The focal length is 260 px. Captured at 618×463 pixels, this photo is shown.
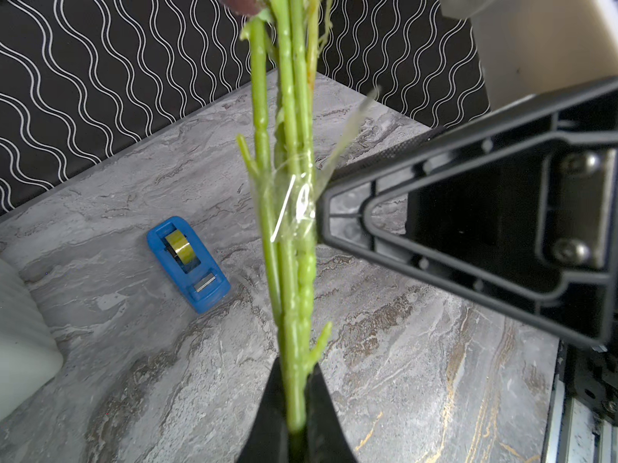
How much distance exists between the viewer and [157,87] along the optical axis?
18.05 inches

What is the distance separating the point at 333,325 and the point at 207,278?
0.548 ft

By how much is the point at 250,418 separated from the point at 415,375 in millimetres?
193

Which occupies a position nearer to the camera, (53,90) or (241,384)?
(241,384)

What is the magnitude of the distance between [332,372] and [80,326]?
0.30 m

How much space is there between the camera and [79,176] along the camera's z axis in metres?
0.41

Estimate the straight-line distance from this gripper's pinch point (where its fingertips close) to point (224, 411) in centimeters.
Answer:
24.4

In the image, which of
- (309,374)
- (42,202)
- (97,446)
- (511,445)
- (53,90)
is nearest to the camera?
(309,374)

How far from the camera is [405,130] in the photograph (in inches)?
22.27

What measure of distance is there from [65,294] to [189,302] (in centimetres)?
16.4

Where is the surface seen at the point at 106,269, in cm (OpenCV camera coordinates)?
(-27.2, 4.7, 34.0)

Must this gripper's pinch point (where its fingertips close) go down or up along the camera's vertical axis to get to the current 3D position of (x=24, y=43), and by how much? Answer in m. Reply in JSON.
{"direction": "up", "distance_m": 0.273}

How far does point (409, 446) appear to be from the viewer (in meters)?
0.29

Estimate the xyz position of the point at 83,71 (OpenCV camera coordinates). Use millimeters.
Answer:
(-341, -225, 368)

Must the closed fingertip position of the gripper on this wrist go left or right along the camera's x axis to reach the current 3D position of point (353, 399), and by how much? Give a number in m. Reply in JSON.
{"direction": "right", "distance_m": 0.053}

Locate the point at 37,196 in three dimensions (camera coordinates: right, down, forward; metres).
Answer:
(-0.420, -0.051, 0.384)

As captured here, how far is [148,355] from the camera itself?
299mm

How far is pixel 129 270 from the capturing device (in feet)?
1.13

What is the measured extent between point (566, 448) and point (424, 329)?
0.561 feet

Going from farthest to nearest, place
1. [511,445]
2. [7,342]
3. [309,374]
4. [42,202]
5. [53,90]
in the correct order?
[42,202]
[53,90]
[511,445]
[7,342]
[309,374]

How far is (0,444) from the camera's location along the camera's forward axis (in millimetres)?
248

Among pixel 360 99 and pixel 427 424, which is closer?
pixel 427 424

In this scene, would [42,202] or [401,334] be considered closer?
[401,334]

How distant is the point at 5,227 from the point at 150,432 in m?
0.34

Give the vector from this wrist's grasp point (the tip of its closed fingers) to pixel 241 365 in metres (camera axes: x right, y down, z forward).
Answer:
(-0.076, 0.099, 0.208)

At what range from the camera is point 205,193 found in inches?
16.48

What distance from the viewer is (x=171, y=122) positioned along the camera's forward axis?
1.690 feet
